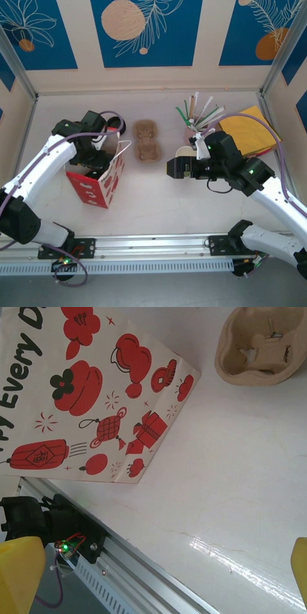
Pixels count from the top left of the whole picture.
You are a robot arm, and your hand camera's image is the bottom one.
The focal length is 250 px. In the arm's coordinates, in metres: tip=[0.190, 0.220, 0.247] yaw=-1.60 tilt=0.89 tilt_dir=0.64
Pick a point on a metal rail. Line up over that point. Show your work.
Metal rail: at (121, 556)
Where the gripper would land: (296, 523)
Error right in the picture ≈ -0.284 m
Error up in the picture ≈ -0.067 m
Picture right, in the arm's axes = (cos(yaw), sin(yaw)) = (cos(-1.60), sin(-1.60)) = (-0.029, -1.000)
Picture up, in the arm's axes = (-sin(yaw), cos(yaw)) = (1.000, -0.029)
Move = error right × picture right + error up × picture up = -0.284 × (-0.029, -1.000) + (-0.067) × (1.000, -0.029) = (-0.059, 0.286) m
New position = tip + move = (0.190, 0.220) + (-0.059, 0.286) = (0.131, 0.506) m
Length of the move = √((-0.059)² + 0.286²) = 0.292 m
Already lined up (within 0.02 m)? 0.292 ≥ 0.02, so no
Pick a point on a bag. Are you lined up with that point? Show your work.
Bag: at (76, 389)
Where the gripper would land: (296, 523)
Error right in the picture ≈ -0.160 m
Error up in the picture ≈ 0.135 m
Picture right, in the arm's axes = (cos(yaw), sin(yaw)) = (cos(-1.60), sin(-1.60)) = (-0.029, -1.000)
Picture up, in the arm's axes = (-sin(yaw), cos(yaw)) = (1.000, -0.029)
Move = error right × picture right + error up × picture up = -0.160 × (-0.029, -1.000) + 0.135 × (1.000, -0.029) = (0.140, 0.156) m
New position = tip + move = (0.190, 0.220) + (0.140, 0.156) = (0.330, 0.376) m
Length of the move = √(0.140² + 0.156²) = 0.210 m
Lined up (within 0.02 m)? 0.210 ≥ 0.02, so no
